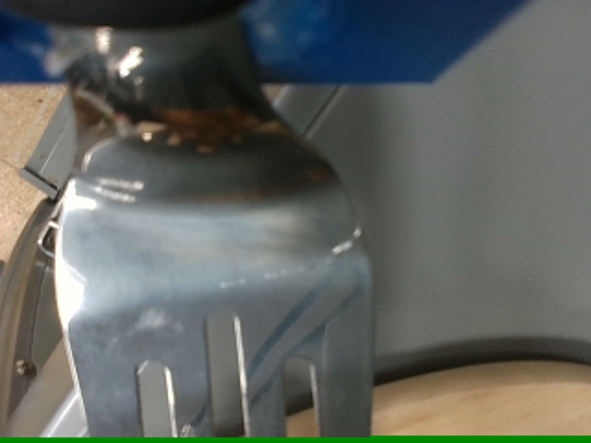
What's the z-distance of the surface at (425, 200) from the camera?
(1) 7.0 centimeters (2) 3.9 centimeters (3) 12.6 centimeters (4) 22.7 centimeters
(3)
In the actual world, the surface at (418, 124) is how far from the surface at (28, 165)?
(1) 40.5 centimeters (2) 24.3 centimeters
(2)
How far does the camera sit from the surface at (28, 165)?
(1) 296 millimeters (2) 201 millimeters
(1)
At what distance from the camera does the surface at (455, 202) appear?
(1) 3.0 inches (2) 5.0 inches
(2)
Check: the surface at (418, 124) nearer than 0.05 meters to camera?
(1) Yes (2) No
(2)
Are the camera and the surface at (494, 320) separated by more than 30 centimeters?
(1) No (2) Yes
(1)
